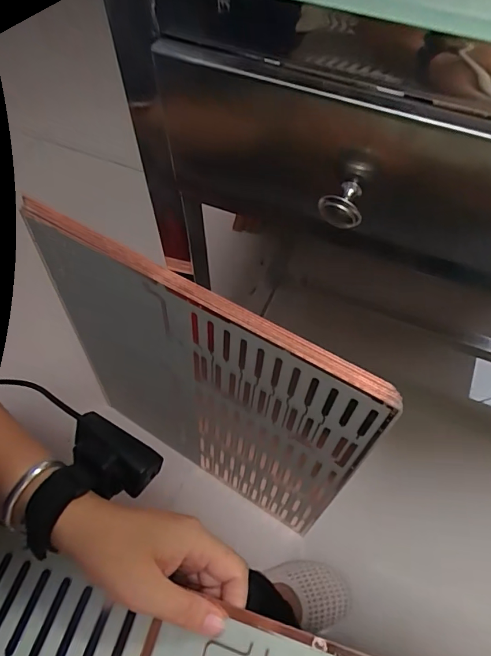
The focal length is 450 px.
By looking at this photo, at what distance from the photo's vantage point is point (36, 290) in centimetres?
76.3

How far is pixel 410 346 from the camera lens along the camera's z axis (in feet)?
2.882

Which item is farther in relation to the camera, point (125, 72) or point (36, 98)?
point (36, 98)

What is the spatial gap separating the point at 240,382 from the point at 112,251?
0.191 m

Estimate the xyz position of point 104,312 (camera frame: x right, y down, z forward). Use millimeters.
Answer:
(-174, -20, 556)

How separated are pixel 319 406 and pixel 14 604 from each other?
289 mm

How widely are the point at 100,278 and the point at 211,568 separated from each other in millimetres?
323

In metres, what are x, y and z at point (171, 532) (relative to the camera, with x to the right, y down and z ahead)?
(-0.048, 0.132, 0.291)

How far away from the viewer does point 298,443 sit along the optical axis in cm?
51.6

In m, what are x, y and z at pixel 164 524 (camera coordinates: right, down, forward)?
(-0.053, 0.129, 0.295)

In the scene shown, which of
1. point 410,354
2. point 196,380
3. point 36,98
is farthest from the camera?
point 410,354

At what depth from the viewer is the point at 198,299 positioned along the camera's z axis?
42.4cm

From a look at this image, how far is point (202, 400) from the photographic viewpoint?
23.75 inches

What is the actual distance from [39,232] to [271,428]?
0.343 metres

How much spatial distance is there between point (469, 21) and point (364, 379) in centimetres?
26.1

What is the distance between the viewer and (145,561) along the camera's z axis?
0.278m

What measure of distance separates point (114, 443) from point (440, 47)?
316 millimetres

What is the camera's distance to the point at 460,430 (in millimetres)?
871

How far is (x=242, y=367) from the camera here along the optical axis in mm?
464

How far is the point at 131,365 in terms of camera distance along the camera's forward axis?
0.630 m

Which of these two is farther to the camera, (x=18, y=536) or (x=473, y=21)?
(x=18, y=536)

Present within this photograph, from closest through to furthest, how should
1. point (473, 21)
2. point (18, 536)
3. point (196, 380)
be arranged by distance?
point (473, 21) < point (18, 536) < point (196, 380)

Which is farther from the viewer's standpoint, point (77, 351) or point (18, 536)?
point (77, 351)
